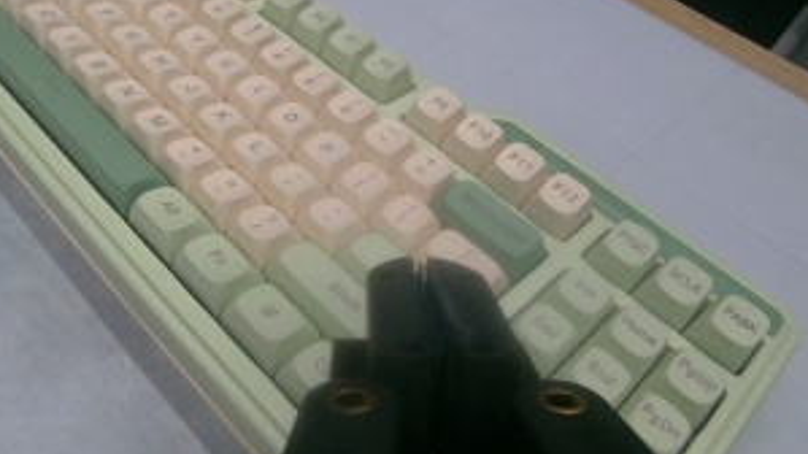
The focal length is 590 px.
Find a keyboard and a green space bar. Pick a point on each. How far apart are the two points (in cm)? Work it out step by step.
Keyboard: at (236, 147), depth ≈ 19.3 cm
Green space bar: at (122, 177), depth ≈ 17.8 cm
Offset across the image ≈ 3.4 cm
Depth offset = 19.3 - 17.8 = 1.5 cm
Straight-line distance = √(offset across the image² + depth offset²) = √(3.4² + 1.5²) = 3.7 cm
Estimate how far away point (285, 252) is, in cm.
16.9
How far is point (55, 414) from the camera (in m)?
0.160
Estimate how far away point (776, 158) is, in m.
0.305
